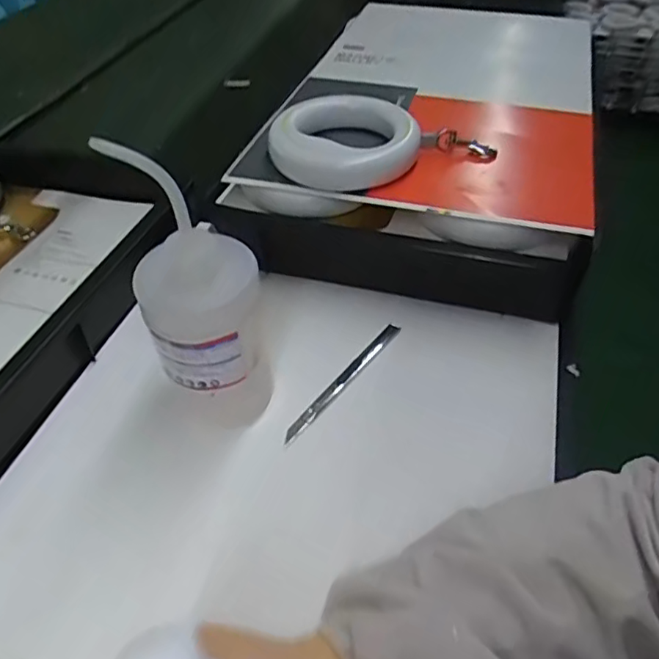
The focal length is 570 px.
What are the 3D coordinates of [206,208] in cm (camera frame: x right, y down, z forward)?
(-11.4, -11.3, 53.1)

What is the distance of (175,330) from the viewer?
35.2 centimetres

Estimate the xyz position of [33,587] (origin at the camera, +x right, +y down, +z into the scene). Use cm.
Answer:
(-22.6, 19.7, 43.5)

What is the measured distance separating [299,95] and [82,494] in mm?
517

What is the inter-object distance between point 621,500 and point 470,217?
0.241m

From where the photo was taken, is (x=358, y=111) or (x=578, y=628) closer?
(x=578, y=628)

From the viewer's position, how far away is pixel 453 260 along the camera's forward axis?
466 mm

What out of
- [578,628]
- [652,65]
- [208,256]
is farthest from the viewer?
[652,65]

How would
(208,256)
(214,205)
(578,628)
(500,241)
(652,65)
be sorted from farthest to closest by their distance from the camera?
(652,65) → (214,205) → (500,241) → (208,256) → (578,628)

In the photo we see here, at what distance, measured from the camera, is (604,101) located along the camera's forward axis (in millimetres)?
2113

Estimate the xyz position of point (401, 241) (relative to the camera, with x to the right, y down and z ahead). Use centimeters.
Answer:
(6.0, -7.3, 47.6)

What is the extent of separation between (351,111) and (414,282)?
17.8 centimetres

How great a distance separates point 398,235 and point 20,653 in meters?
0.427

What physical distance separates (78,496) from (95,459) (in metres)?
0.031

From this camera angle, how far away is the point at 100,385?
1.578 ft

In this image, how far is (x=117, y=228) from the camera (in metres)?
0.563

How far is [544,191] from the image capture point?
0.750 meters

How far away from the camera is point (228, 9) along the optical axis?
135.2 centimetres

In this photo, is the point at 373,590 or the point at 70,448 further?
the point at 70,448

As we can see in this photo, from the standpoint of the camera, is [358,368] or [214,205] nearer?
[358,368]

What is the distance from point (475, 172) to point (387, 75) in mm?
649

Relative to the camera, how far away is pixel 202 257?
1.164 ft

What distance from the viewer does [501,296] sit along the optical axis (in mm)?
489
